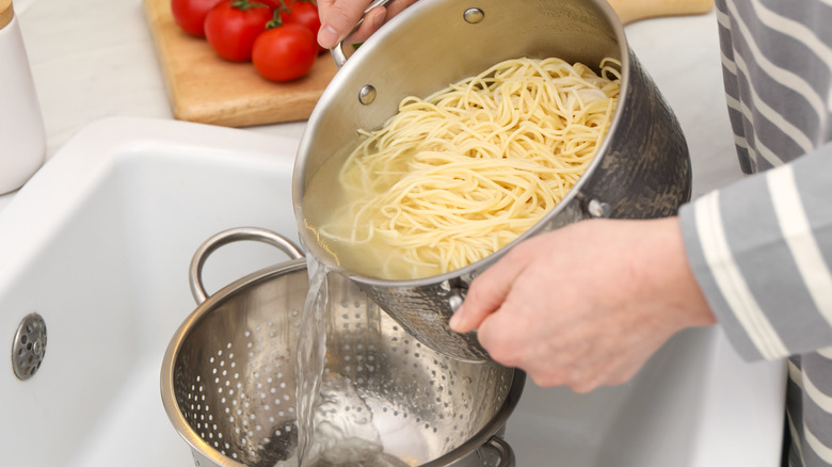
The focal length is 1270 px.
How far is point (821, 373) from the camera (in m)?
0.669
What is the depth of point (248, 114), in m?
0.993
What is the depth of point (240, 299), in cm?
87.8
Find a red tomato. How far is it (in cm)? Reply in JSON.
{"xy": [285, 52], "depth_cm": 97.5}
